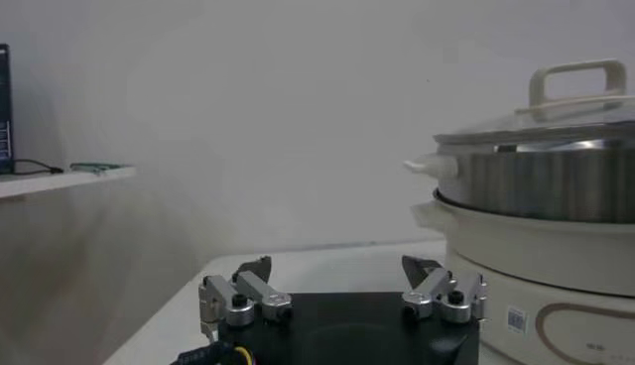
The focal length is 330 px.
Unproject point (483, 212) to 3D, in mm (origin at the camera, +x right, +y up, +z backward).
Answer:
(152, -25, -303)

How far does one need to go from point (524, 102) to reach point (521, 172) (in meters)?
0.442

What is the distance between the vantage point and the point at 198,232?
713mm

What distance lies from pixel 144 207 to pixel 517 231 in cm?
71.0

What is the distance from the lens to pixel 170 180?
70.4 centimetres

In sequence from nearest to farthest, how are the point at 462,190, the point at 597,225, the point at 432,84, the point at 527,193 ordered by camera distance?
1. the point at 597,225
2. the point at 527,193
3. the point at 462,190
4. the point at 432,84

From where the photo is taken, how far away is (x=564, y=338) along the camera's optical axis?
265mm

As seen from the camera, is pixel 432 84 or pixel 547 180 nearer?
pixel 547 180

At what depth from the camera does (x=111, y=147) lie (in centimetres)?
70.4

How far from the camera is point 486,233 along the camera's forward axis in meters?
0.308

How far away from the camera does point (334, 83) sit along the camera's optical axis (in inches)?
25.54

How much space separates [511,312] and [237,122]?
571 millimetres

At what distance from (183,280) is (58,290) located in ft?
1.009

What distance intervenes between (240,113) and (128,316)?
540mm

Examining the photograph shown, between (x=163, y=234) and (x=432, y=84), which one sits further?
(x=163, y=234)

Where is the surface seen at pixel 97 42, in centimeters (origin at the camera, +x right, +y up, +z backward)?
(-46.6, 29.9, -67.4)

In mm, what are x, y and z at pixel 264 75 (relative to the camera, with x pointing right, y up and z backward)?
(-114, 222, -658)

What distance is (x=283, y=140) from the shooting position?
673 millimetres

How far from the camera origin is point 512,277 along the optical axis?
11.59 inches

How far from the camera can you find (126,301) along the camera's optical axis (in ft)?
2.448

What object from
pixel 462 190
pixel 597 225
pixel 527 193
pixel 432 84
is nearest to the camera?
pixel 597 225

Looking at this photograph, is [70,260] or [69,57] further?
[70,260]

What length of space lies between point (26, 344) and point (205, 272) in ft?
1.832
